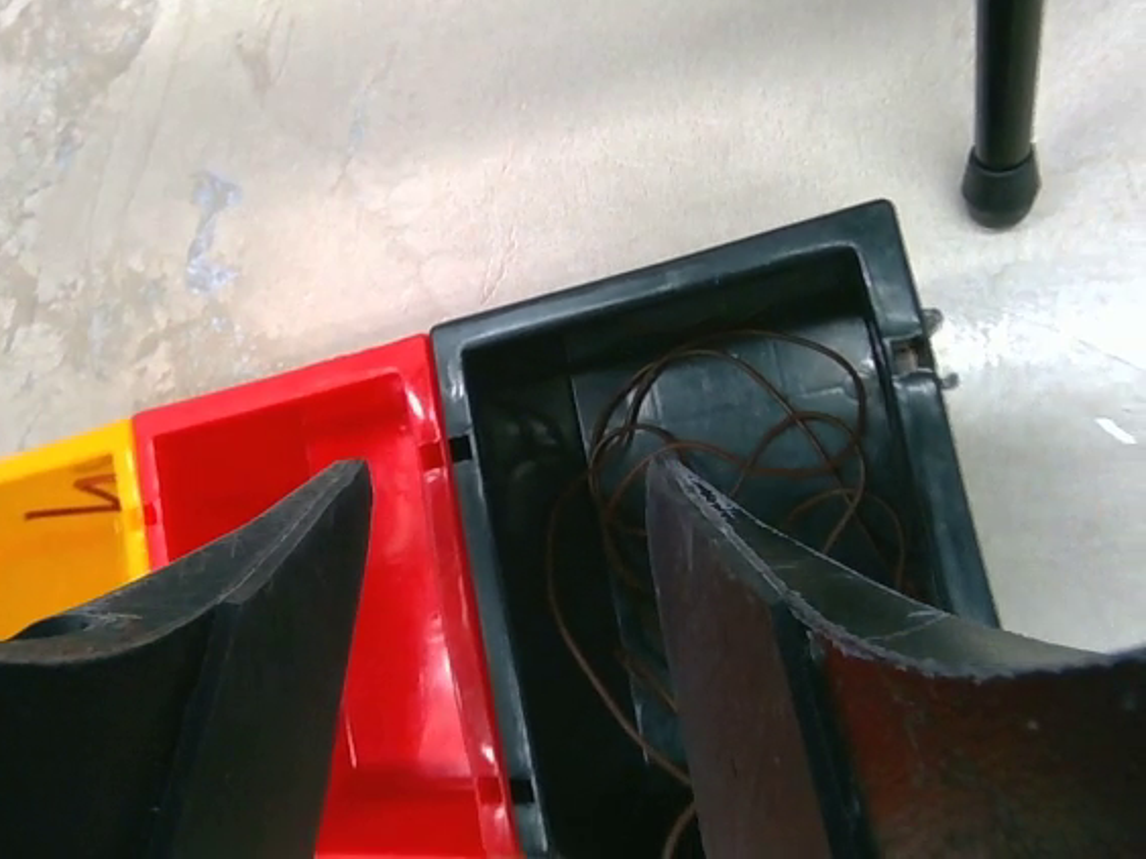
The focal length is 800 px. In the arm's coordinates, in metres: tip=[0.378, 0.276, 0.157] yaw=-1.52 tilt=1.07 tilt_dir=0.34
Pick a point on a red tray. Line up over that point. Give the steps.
Red tray: pixel (420, 786)
Going straight down, the gripper lands at: (692, 481)
Offset right in the picture ~ -0.107 m
Offset up in the picture ~ -0.115 m
Picture right, in the arm's axes = (cos(yaw), sin(yaw)) = (cos(-1.52), sin(-1.52)) = (0.051, -0.999)
Picture up, in the arm's axes = (-sin(yaw), cos(yaw)) = (0.999, 0.051)
Move = offset right * picture right + offset up * picture up = -0.107 * (0.051, -0.999) + (-0.115) * (0.999, 0.051) = (-0.120, 0.101) m
New position = tip + move = (0.378, 0.276) + (-0.120, 0.101) = (0.258, 0.377) m
Length of the move = sqrt((-0.120)**2 + 0.101**2) = 0.157 m
Lined up already (within 0.02 m)? 0.157 >= 0.02, so no
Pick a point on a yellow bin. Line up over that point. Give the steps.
Yellow bin: pixel (39, 528)
Going straight down, the gripper lands at: (692, 481)
Offset right in the picture ~ -0.271 m
Offset up in the picture ~ -0.020 m
Picture right, in the arm's axes = (cos(yaw), sin(yaw)) = (cos(-1.52), sin(-1.52)) = (0.051, -0.999)
Picture up, in the arm's axes = (-sin(yaw), cos(yaw)) = (0.999, 0.051)
Move = offset right * picture right + offset up * picture up = -0.271 * (0.051, -0.999) + (-0.020) * (0.999, 0.051) = (-0.034, 0.270) m
New position = tip + move = (0.378, 0.276) + (-0.034, 0.270) = (0.344, 0.546) m
Length of the move = sqrt((-0.034)**2 + 0.270**2) = 0.272 m
Lined up already (within 0.02 m)? 0.272 >= 0.02, so no
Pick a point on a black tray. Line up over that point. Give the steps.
Black tray: pixel (532, 369)
Going straight down, the gripper lands at: (692, 481)
Offset right in the picture ~ -0.034 m
Offset up in the picture ~ 0.034 m
Picture right, in the arm's axes = (cos(yaw), sin(yaw)) = (cos(-1.52), sin(-1.52)) = (0.051, -0.999)
Picture up, in the arm's axes = (-sin(yaw), cos(yaw)) = (0.999, 0.051)
Move = offset right * picture right + offset up * picture up = -0.034 * (0.051, -0.999) + 0.034 * (0.999, 0.051) = (0.032, 0.036) m
New position = tip + move = (0.378, 0.276) + (0.032, 0.036) = (0.410, 0.312) m
Length of the move = sqrt(0.032**2 + 0.036**2) = 0.048 m
Lined up already (within 0.02 m)? 0.048 >= 0.02, so no
